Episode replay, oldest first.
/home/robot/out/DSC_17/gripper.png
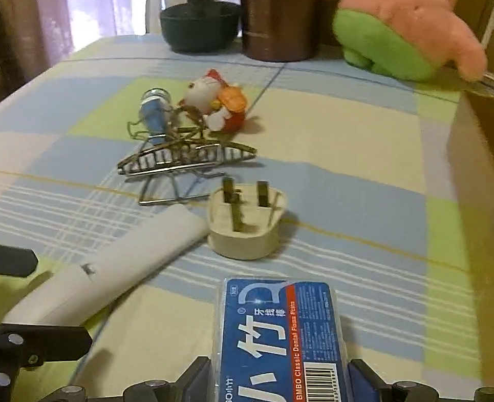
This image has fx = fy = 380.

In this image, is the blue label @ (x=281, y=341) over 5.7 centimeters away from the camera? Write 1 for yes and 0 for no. 1
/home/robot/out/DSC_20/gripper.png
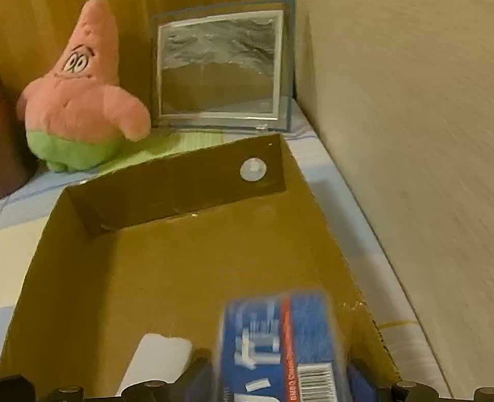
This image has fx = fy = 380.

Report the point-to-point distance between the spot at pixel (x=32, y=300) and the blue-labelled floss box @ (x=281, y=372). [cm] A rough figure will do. 20
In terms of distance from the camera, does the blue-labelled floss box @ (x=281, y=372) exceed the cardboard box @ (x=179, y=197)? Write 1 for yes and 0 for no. 0
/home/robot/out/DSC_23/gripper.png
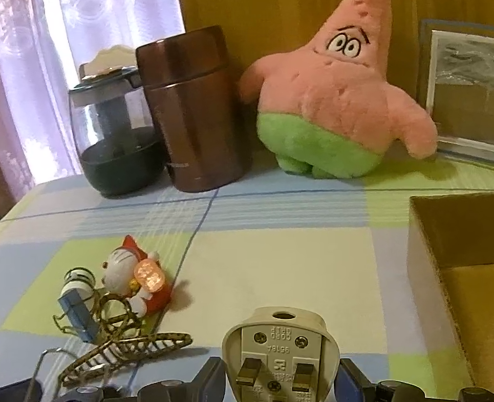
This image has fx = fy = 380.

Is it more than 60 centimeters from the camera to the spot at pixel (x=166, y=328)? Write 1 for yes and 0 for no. 0
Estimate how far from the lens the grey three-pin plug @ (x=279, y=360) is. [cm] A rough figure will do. 13
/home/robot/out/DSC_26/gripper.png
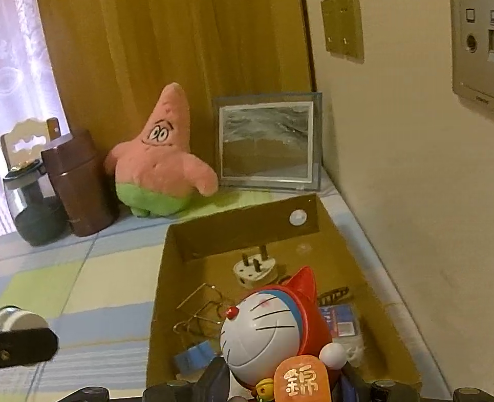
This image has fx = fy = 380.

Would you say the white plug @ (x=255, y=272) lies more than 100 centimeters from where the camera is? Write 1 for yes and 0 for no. 0
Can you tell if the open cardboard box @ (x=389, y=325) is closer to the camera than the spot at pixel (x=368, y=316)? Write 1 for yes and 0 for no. 1
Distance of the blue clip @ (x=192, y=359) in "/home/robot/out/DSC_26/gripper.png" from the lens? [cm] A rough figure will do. 36
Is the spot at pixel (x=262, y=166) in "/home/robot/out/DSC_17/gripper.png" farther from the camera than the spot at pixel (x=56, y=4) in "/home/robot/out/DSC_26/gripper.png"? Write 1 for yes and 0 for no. 0
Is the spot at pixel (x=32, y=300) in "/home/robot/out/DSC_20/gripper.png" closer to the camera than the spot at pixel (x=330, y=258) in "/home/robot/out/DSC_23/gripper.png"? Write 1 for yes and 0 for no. 1
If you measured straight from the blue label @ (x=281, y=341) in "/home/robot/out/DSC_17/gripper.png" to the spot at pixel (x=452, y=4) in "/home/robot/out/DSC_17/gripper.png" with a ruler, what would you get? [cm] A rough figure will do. 48
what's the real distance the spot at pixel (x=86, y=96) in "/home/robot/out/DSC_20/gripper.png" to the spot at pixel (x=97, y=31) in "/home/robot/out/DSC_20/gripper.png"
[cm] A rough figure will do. 10
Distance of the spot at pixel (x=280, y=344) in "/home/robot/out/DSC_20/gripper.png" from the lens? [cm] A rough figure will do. 12
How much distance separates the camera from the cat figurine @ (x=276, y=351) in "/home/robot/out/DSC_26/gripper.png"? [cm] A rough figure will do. 12
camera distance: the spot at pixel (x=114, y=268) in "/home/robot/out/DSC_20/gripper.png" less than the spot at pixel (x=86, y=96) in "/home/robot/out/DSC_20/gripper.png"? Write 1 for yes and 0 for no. 1
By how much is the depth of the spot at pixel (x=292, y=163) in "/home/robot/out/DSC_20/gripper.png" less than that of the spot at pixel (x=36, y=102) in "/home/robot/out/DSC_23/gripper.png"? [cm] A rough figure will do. 116
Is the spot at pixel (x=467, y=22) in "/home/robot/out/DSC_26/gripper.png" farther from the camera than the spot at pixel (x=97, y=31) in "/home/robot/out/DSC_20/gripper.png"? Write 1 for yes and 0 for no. 0
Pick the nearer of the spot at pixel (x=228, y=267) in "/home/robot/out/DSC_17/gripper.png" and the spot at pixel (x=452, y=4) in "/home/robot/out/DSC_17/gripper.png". spot at pixel (x=228, y=267) in "/home/robot/out/DSC_17/gripper.png"
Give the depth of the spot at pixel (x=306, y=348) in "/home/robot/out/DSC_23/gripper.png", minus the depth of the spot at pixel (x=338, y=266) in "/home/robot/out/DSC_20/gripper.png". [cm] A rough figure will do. -9
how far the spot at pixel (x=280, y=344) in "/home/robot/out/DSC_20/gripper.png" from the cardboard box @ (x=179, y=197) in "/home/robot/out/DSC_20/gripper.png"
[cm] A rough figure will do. 26
